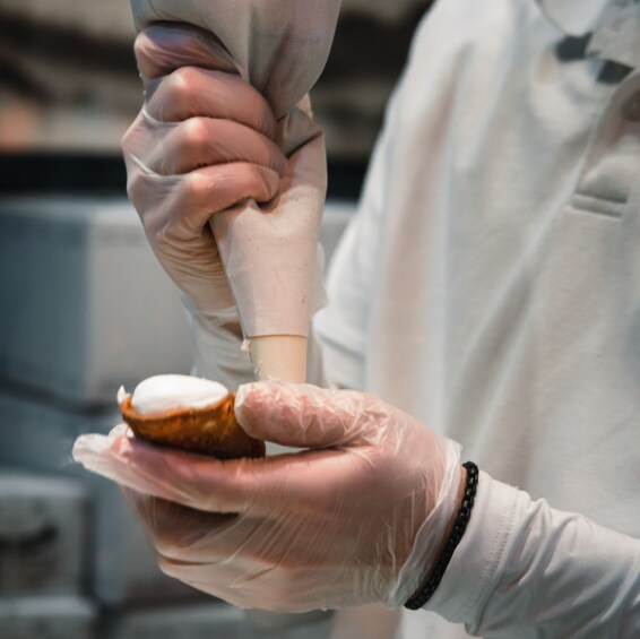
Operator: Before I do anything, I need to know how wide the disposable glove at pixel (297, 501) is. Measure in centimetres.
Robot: 9.7
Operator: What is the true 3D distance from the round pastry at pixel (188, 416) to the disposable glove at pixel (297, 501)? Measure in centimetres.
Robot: 6.2
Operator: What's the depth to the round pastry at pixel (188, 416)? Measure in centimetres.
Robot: 66.0
